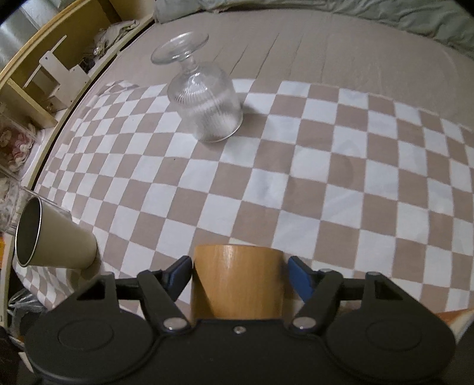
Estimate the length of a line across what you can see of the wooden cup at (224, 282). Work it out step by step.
Real size ≈ 5.7 cm
Edge pixels: (192, 282), (283, 282)
Size in the image = 283 - 192 = 91 px
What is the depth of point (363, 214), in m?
0.187
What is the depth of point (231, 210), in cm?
22.0
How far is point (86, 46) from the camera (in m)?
0.543
